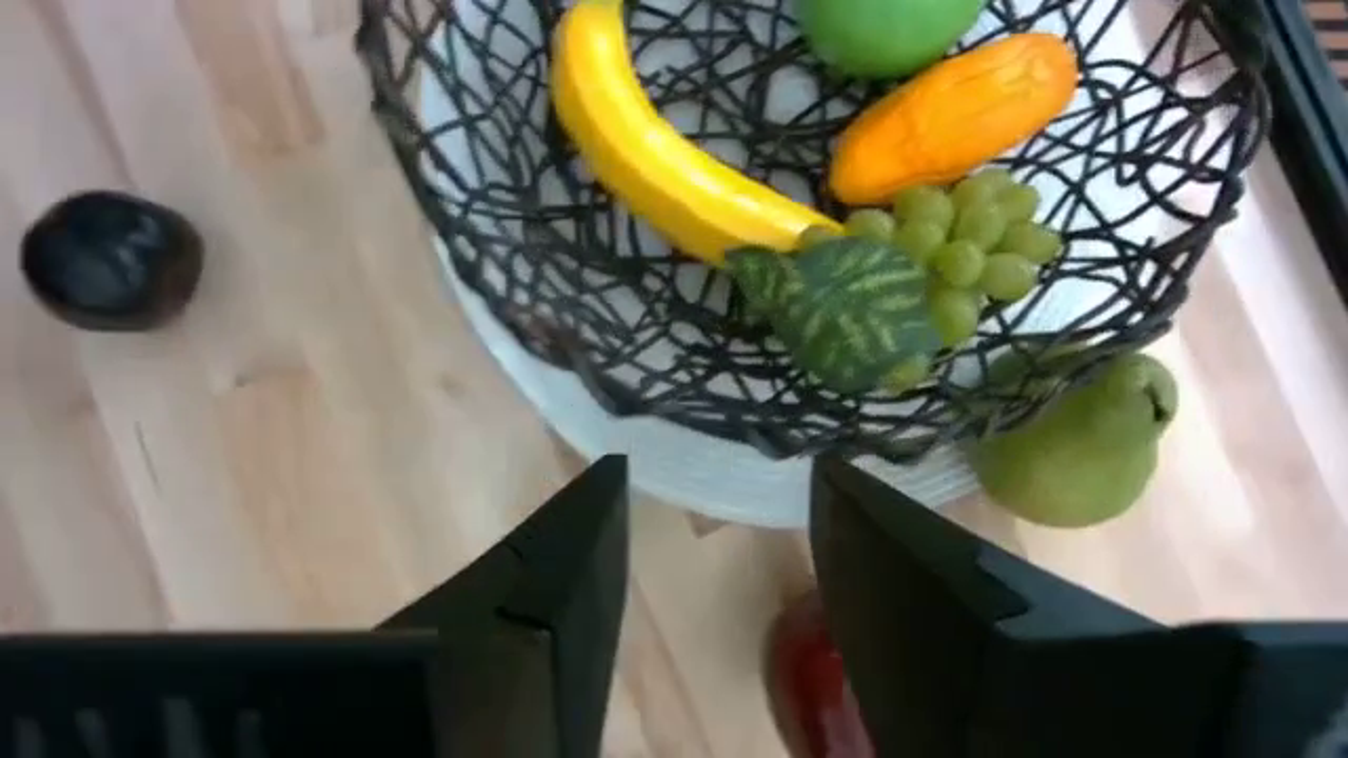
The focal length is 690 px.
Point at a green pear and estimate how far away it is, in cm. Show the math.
Pixel: (1064, 470)
Endpoints: (1004, 504), (1177, 400)
Size in the image = sqrt((1177 - 1004)**2 + (504 - 400)**2) = 202 px
Actual size ~ 7.7 cm
Distance from the camera = focal length * actual size / size in the image = 690 * 7.7 / 202 = 26.3 cm
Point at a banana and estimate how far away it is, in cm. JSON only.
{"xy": [704, 203], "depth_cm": 27.4}
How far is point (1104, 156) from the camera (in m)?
0.328
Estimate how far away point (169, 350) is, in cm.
30.1
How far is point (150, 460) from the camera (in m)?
0.297
